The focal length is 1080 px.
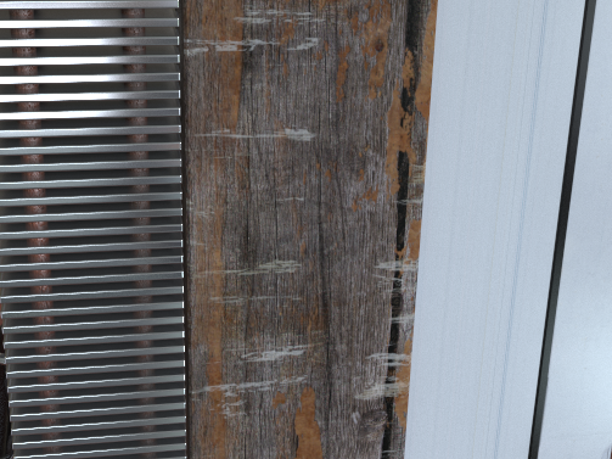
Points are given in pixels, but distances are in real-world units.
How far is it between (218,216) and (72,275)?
0.10m

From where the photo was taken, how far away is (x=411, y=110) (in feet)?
2.18

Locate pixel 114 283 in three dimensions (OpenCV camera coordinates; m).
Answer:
(-0.12, 0.03, 0.67)

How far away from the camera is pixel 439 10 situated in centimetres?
65

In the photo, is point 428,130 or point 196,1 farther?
point 428,130

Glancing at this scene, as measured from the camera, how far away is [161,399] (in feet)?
2.33

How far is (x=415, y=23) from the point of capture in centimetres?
64

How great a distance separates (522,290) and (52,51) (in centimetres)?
35

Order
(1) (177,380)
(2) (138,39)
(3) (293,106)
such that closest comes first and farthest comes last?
1. (2) (138,39)
2. (3) (293,106)
3. (1) (177,380)

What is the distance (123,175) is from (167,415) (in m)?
0.17

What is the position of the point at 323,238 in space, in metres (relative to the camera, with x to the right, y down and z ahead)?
(0.01, 0.01, 0.69)

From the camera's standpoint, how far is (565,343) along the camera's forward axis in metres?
0.76

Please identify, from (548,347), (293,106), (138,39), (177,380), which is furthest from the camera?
(548,347)

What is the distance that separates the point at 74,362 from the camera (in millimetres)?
687

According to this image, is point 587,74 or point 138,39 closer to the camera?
point 138,39

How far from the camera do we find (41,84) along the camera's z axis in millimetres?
625

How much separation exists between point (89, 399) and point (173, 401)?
5 cm

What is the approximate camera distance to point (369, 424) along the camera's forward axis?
0.75 metres

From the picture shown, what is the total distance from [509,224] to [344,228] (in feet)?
0.37

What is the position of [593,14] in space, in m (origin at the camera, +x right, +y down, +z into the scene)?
(0.18, -0.13, 0.67)

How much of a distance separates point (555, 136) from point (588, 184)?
0.04 meters

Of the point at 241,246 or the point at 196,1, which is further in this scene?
the point at 241,246

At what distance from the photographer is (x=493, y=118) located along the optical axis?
0.69 metres
